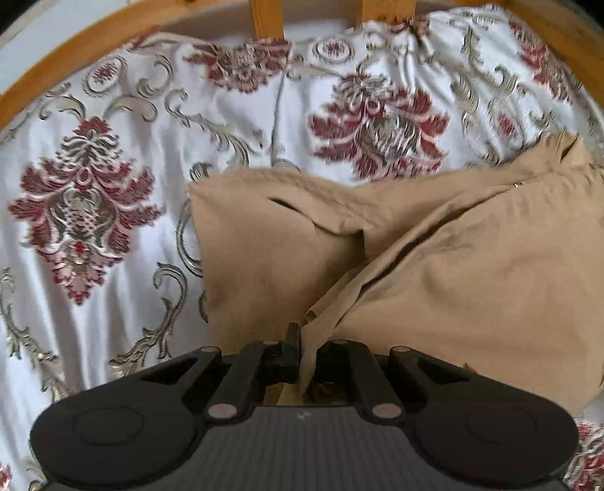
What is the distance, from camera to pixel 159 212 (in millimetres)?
239

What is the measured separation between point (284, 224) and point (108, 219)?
17.7 cm

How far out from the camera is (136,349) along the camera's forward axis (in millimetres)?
185

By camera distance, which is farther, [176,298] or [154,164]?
[154,164]

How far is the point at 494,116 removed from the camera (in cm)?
27.7

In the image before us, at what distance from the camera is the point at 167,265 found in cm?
22.3

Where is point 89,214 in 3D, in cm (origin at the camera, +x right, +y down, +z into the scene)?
(-20.4, -4.5, 20.3)

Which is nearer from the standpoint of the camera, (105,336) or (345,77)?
(105,336)

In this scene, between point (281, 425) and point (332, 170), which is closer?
point (281, 425)

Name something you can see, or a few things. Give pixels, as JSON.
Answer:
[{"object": "tan garment", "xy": [435, 257]}]

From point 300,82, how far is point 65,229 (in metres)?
0.310

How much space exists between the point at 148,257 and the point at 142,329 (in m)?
0.065

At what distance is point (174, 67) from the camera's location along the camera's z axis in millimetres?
276

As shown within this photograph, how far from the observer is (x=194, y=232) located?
0.234 m

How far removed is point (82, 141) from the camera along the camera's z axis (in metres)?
0.207

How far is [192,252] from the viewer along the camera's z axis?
22.9cm

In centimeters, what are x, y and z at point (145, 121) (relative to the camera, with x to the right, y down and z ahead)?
(-18.4, -16.3, 25.5)

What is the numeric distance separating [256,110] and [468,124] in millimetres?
260
